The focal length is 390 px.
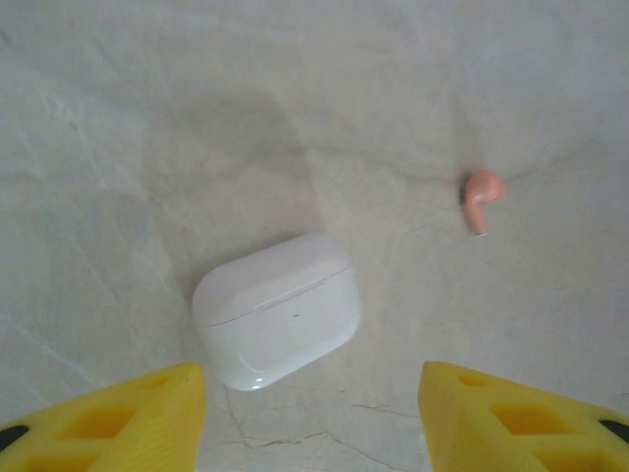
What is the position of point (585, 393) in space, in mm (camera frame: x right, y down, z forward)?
(185, 105, 256)

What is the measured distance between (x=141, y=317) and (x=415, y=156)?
133 millimetres

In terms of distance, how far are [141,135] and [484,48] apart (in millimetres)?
177

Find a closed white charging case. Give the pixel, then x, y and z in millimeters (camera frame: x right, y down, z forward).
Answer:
(277, 310), at (-10, 24, 126)

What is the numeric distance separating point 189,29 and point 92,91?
3.9 cm

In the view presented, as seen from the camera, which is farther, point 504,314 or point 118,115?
point 504,314

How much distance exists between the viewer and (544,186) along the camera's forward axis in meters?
0.23

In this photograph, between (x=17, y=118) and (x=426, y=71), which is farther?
(x=426, y=71)

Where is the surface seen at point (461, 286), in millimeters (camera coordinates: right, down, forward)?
(78, 25, 196)

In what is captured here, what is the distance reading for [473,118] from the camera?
0.647ft

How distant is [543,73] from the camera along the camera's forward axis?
224mm

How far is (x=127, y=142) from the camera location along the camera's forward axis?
0.402ft

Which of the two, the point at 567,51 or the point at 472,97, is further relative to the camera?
the point at 567,51

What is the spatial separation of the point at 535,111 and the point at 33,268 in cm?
25.2

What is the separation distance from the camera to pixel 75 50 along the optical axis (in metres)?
0.12

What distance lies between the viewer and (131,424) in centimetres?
6.3

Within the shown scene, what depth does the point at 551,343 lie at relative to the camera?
236 millimetres

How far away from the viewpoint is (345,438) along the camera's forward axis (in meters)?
0.17
